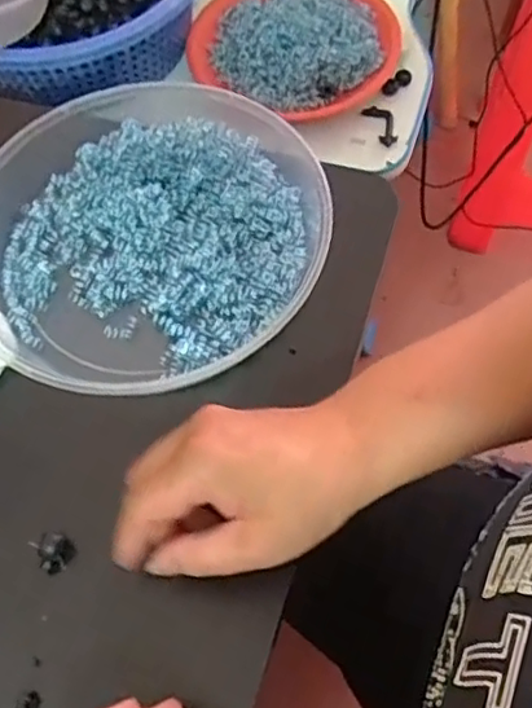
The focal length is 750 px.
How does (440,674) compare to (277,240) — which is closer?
(440,674)

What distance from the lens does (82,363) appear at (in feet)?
1.497

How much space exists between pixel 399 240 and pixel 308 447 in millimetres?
1016

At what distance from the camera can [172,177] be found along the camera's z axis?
1.616ft

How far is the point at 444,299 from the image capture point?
4.314 ft

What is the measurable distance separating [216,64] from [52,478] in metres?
0.399

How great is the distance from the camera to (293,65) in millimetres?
656

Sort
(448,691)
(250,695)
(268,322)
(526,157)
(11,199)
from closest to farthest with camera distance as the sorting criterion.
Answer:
(448,691) < (250,695) < (268,322) < (11,199) < (526,157)

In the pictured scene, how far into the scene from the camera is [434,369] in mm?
376

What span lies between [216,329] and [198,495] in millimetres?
129

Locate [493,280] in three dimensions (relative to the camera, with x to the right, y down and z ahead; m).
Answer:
(0.406, -0.132, 1.319)

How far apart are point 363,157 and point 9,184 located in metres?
0.292

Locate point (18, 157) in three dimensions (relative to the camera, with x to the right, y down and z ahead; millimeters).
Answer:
(-163, -130, 492)

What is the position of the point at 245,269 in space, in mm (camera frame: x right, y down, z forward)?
(-13, -53, 466)

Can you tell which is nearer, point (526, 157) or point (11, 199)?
point (11, 199)

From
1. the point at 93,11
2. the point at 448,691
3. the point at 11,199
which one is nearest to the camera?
the point at 448,691

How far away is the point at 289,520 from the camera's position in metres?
0.349

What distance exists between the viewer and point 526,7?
118.0 cm

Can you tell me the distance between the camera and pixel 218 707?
390 mm

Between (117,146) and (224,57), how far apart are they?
8.88 inches

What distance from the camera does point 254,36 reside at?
663 mm

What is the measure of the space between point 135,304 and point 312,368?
0.381 ft

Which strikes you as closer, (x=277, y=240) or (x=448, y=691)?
(x=448, y=691)
